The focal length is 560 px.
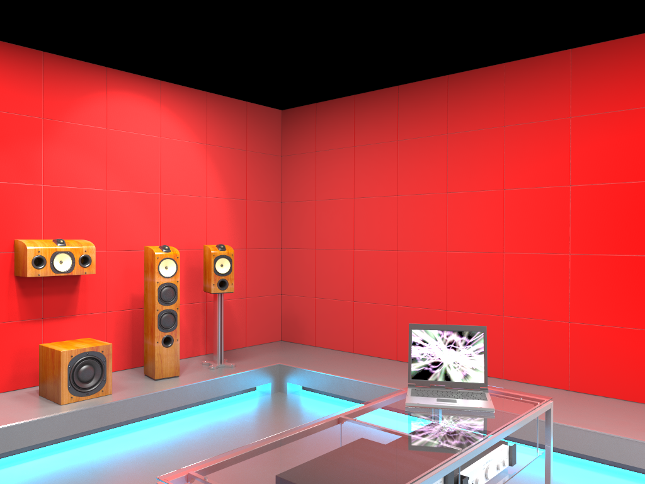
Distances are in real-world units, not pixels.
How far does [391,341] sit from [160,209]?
239 centimetres

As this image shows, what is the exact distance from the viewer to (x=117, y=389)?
13.4ft

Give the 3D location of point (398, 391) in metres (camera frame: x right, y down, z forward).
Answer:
(0.33, 0.65, 2.43)

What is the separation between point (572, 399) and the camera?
152 inches

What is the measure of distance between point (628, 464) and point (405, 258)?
94.3 inches

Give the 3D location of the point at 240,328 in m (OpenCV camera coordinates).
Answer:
(-0.82, 0.87, 5.64)

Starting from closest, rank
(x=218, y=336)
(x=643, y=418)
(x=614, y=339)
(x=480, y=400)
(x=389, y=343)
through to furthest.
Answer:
(x=480, y=400) < (x=643, y=418) < (x=614, y=339) < (x=218, y=336) < (x=389, y=343)

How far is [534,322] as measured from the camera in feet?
14.0

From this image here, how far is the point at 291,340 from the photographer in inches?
235

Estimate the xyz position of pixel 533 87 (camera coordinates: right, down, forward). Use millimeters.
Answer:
(1611, -1179, 4258)

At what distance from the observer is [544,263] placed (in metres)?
4.20

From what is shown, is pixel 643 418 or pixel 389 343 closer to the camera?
pixel 643 418

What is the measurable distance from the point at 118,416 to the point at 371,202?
283cm

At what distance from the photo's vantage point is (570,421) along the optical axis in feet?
11.2

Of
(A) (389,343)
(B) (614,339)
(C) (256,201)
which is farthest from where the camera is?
(C) (256,201)

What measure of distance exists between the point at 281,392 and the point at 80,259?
2.02 m

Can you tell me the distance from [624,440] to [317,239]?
3324 millimetres

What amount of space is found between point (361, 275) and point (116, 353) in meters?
2.28

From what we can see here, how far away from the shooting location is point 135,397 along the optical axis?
389 cm

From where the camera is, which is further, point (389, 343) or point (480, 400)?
point (389, 343)

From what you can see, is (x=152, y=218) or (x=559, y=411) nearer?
(x=559, y=411)

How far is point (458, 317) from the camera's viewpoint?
467cm

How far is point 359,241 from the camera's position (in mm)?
5355
